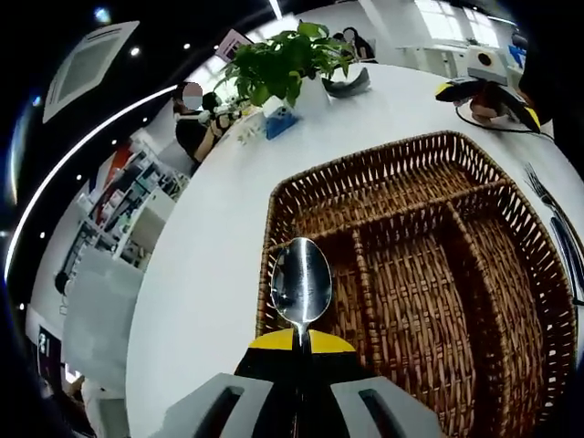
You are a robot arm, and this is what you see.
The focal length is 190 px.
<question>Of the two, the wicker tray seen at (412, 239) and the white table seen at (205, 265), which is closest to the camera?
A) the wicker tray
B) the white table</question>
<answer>A)</answer>
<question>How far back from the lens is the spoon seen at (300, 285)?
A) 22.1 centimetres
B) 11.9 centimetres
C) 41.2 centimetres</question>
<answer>B)</answer>
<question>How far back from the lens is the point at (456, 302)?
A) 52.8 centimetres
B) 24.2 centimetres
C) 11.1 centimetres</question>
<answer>C)</answer>
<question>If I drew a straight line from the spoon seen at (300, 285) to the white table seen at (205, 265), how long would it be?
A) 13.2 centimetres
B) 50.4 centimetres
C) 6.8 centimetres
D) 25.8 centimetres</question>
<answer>D)</answer>
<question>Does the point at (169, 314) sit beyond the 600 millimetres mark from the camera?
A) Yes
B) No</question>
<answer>B)</answer>
